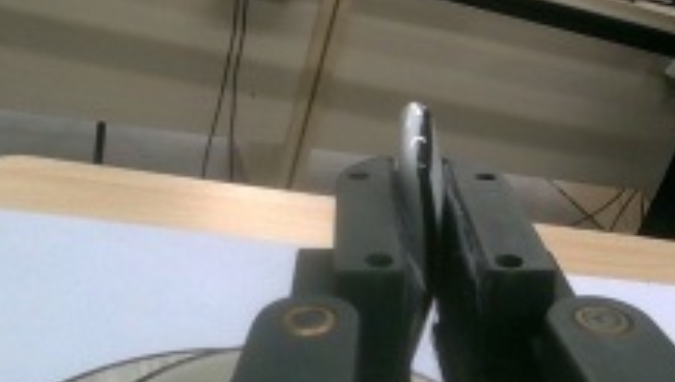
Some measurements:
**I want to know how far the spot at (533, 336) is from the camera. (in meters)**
0.078 m

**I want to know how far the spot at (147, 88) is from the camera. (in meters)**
1.331 m

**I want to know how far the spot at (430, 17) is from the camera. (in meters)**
1.411 m

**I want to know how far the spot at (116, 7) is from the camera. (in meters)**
1.248 m

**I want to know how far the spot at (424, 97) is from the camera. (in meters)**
1.496 m

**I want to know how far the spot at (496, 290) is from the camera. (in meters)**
0.077 m

